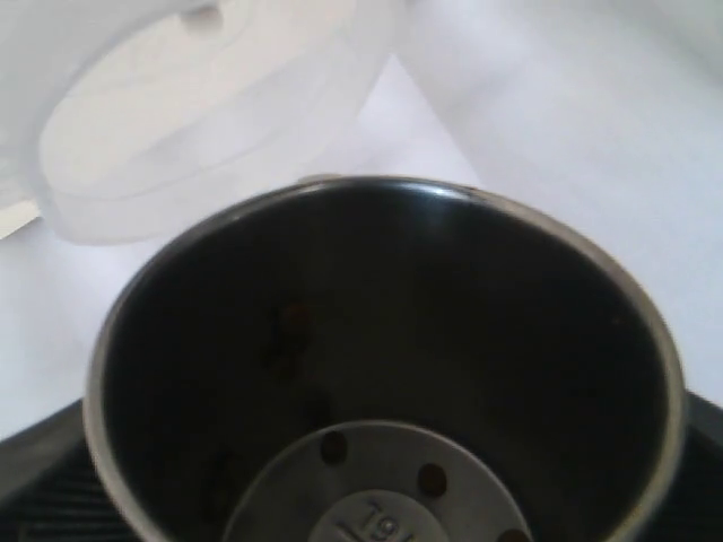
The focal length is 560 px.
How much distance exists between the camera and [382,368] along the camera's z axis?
117 mm

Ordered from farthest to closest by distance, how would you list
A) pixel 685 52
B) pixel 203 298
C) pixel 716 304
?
1. pixel 685 52
2. pixel 716 304
3. pixel 203 298

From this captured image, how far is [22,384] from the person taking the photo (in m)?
0.416

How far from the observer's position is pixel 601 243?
1.375 feet

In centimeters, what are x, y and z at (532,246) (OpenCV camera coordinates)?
(3.2, 0.0, 10.4)

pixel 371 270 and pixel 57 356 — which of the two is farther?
pixel 57 356

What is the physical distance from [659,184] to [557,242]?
1.214 ft

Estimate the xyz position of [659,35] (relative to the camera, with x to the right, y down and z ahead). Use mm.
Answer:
(235, -168, 443)

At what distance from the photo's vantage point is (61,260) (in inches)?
17.07

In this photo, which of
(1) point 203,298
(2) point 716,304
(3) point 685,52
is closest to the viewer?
(1) point 203,298

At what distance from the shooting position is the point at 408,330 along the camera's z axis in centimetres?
12.7

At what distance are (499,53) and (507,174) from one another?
0.335ft

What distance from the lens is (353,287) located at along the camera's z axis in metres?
0.124

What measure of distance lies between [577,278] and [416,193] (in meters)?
0.034

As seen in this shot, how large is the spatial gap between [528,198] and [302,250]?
34.6 cm

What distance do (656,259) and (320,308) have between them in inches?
14.29

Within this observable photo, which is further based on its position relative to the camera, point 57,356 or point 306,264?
point 57,356

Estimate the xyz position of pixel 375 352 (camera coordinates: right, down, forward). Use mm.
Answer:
(3, 24, 129)

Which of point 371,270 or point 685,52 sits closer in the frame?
point 371,270

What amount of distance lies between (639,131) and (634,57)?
0.207 feet

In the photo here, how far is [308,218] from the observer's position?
0.114m

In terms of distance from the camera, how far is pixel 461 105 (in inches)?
17.67

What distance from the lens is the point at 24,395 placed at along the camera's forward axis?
0.414 metres
